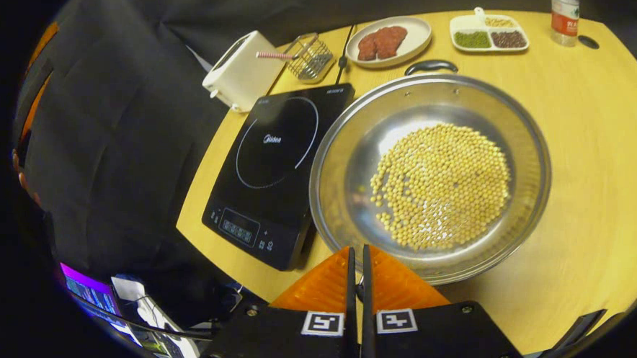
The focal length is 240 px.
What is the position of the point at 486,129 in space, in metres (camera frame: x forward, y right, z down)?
(0.221, 0.202, -0.064)

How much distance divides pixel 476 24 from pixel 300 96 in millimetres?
440

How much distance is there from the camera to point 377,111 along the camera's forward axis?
28.9 centimetres

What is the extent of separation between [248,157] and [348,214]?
0.791ft

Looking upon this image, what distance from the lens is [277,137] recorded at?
1.334 ft

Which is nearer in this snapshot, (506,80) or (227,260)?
(506,80)

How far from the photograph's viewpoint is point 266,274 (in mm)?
356

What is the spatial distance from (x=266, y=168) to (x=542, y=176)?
15.22 inches

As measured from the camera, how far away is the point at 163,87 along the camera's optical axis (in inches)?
29.58

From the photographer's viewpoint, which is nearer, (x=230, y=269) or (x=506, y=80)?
(x=506, y=80)

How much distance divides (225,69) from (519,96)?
24.17 inches

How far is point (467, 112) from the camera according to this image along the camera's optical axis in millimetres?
236

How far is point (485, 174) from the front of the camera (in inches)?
8.53

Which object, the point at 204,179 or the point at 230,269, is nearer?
the point at 230,269

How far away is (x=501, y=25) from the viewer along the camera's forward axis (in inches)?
10.46

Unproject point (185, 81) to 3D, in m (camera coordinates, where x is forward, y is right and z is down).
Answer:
(0.747, -0.559, -0.417)

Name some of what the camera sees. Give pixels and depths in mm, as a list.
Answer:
- beans (442,183): 247 mm

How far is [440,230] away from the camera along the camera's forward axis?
230 millimetres
